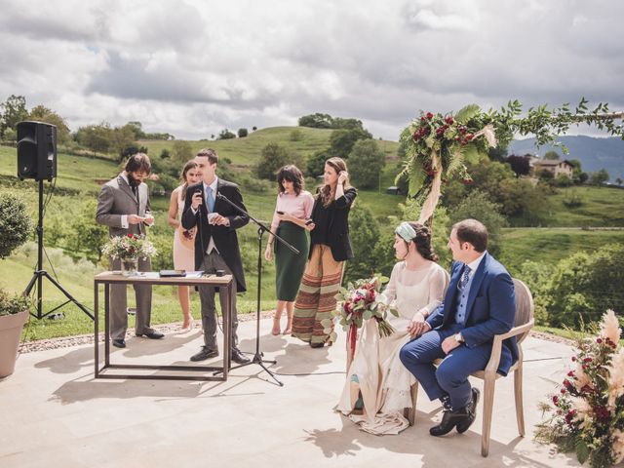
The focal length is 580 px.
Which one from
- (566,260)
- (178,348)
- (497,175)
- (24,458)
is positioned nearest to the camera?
(24,458)

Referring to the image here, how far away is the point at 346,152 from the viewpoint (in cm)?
5144

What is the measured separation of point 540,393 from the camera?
5.34 m

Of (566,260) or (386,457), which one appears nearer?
(386,457)

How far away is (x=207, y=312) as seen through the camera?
5930 millimetres

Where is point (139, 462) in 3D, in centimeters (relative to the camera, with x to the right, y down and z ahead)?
(-111, 147, 373)

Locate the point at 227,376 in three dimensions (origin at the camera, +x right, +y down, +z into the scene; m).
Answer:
(-0.79, 1.34, 5.45)

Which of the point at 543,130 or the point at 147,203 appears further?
the point at 147,203

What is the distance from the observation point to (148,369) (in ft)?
18.2

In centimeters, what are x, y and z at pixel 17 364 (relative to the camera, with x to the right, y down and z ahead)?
(-291, 128, 573)

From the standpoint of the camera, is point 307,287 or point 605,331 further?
point 307,287

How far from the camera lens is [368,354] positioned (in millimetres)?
4535

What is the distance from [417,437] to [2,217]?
18.9ft

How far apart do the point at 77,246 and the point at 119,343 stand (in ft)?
51.6

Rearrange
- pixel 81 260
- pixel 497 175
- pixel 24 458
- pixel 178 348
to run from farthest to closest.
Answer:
pixel 497 175 > pixel 81 260 > pixel 178 348 > pixel 24 458

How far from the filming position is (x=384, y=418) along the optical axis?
4.44m

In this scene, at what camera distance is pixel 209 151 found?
571 centimetres

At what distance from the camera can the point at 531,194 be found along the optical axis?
1687 inches

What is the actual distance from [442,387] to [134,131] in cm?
3361

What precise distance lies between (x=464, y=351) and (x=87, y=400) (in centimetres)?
310

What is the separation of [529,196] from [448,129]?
40.5 meters

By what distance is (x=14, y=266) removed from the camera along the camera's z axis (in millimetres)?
13328

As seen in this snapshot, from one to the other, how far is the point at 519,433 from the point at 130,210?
4438 mm
